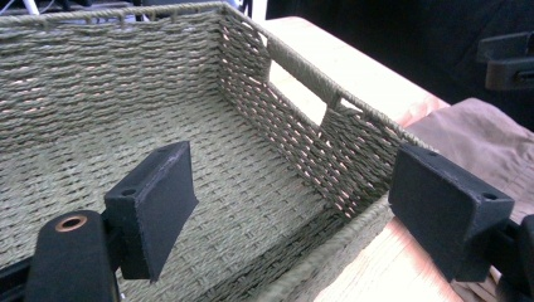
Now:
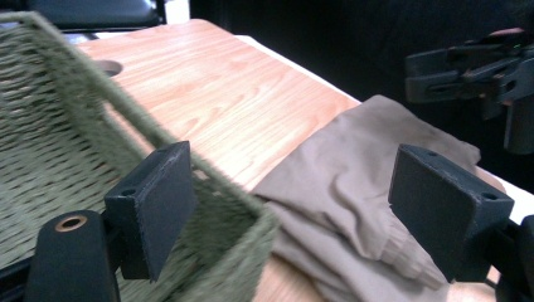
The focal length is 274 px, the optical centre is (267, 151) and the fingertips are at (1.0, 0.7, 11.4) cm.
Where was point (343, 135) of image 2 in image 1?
[440, 129]
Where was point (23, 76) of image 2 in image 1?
[204, 48]
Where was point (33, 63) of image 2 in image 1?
[212, 40]
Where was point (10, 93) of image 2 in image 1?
[193, 61]
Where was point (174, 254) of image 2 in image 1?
[307, 197]
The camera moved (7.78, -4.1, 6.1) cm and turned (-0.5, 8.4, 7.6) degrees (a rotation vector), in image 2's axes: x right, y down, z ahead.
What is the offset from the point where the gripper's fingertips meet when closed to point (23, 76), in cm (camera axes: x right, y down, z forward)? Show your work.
Match in image 1: (204, 48)
Lens distortion: small
Without the rotation = (204, 48) rotated by (0.5, -8.4, -7.6) degrees = (145, 53)
Disparity in x = 145 - 23 = 122 px
Pixels from centre = 145 - 267 = -122 px
Depth = (focal length * move right - pixels from centre * move ahead) / disparity = (274 * 7.78 - (-122) * 6.1) / 122 = (2131.72 - (-744.2)) / 122 = 2875.92 / 122 = 23.6 cm
Right of the camera ~ -21.2 cm
Down from the camera ~ -6.5 cm
From the fingertips = (right, down, depth) - fingertips = (-21.2, -6.5, 23.6) - (1.0, 0.7, 11.4) = (-22.2, -7.2, 12.2) cm
Between the fingers? no
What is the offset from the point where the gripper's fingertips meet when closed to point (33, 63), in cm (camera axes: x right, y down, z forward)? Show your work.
Match in image 1: (212, 40)
Lens distortion: small
Without the rotation = (212, 40) rotated by (0.5, -8.4, -7.6) degrees = (153, 43)
Disparity in x = 153 - 33 = 120 px
Pixels from centre = 153 - 267 = -114 px
Depth = (focal length * move right - pixels from centre * move ahead) / disparity = (274 * 7.78 - (-114) * 6.1) / 120 = (2131.72 - (-695.4)) / 120 = 2827.12 / 120 = 23.6 cm
Right of the camera ~ -20.4 cm
Down from the camera ~ -7.6 cm
From the fingertips = (right, down, depth) - fingertips = (-20.4, -7.6, 23.6) - (1.0, 0.7, 11.4) = (-21.4, -8.3, 12.2) cm
Between the fingers? no
